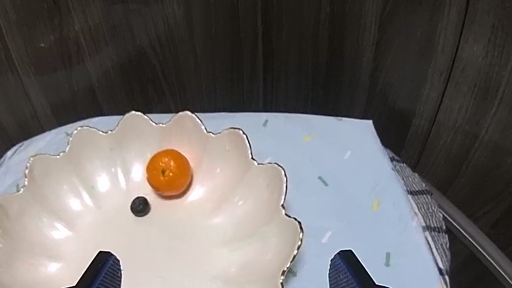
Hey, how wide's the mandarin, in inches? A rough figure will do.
roughly 2 inches
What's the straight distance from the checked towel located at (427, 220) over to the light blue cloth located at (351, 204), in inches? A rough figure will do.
roughly 4 inches
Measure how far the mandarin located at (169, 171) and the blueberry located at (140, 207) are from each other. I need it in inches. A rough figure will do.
roughly 2 inches
